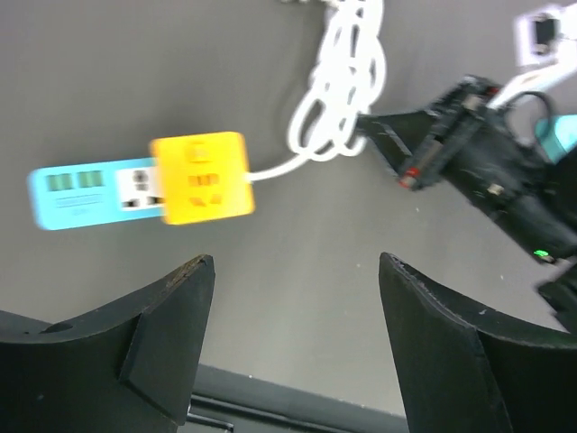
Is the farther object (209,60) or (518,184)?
(209,60)

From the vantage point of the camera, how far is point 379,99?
0.377 meters

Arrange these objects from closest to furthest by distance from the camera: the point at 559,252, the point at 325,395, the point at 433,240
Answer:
the point at 559,252
the point at 325,395
the point at 433,240

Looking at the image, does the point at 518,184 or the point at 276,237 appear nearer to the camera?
the point at 518,184

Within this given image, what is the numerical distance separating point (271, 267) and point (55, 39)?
278 mm

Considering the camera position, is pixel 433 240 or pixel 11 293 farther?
pixel 433 240

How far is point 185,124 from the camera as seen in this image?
1.073ft

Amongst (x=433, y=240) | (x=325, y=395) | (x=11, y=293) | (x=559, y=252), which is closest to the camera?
(x=559, y=252)

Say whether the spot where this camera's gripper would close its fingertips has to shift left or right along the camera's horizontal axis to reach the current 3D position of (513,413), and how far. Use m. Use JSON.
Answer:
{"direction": "right", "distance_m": 0.037}

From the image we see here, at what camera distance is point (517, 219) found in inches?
10.21

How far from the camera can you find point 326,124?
34.9cm

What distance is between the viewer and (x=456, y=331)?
0.076 metres

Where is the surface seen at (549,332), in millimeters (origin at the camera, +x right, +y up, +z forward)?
(52, -23, 70)

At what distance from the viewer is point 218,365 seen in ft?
1.129

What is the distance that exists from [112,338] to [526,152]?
297 mm

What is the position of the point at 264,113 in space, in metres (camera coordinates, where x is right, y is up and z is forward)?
(-0.028, 0.102, 0.346)

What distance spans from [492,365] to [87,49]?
1.207 ft

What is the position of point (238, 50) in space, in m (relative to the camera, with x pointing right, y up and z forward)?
(-0.053, 0.161, 0.337)

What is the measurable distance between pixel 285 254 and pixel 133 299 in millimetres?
264

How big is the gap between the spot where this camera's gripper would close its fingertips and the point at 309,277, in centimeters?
22.0

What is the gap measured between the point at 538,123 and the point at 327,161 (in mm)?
285

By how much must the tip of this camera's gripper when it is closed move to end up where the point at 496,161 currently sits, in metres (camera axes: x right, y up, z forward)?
(0.153, 0.062, 0.116)

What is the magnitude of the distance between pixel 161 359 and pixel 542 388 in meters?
0.084

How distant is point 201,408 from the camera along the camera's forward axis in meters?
0.341

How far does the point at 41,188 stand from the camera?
0.270m

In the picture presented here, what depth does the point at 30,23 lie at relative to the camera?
0.963 ft

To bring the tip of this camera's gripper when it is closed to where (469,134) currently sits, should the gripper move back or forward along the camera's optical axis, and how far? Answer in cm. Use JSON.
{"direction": "forward", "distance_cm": 12.0}
